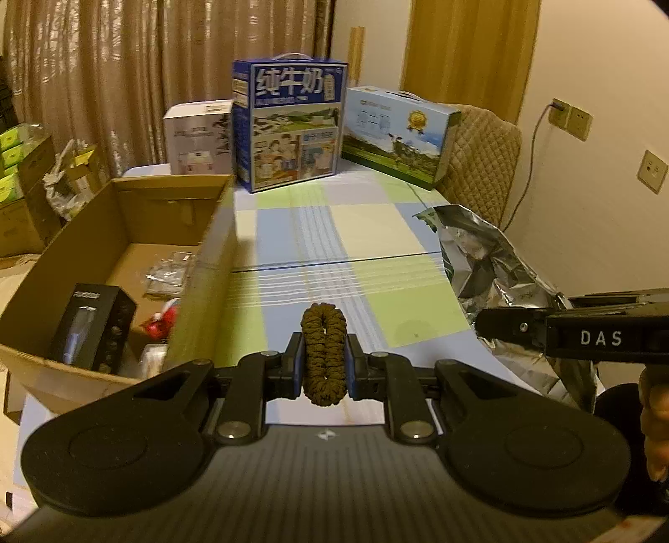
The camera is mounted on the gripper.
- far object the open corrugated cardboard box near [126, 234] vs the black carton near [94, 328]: The open corrugated cardboard box
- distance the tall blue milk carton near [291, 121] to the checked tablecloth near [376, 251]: 31.2cm
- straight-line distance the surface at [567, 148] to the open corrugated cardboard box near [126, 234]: 118.0cm
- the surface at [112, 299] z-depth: 26.5cm
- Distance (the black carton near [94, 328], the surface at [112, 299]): 3.7cm
